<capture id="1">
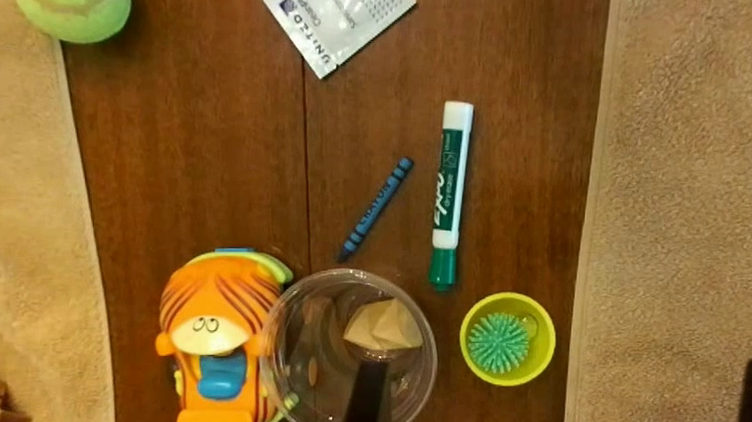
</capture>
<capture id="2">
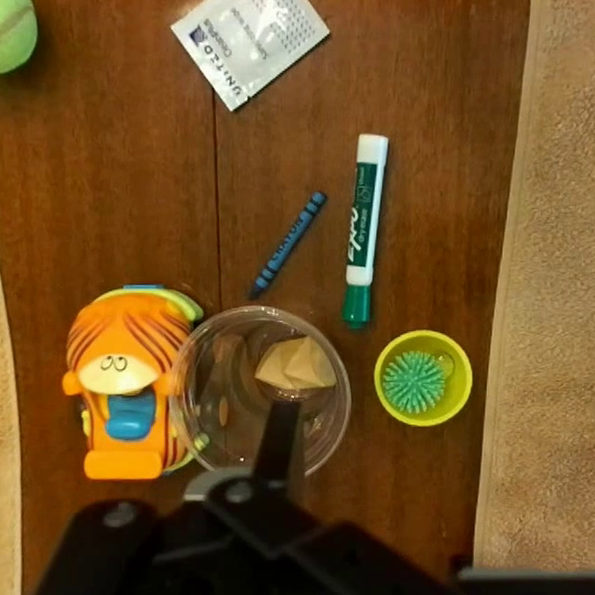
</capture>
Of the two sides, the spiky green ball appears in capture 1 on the right.
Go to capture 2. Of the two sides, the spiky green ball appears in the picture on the right.
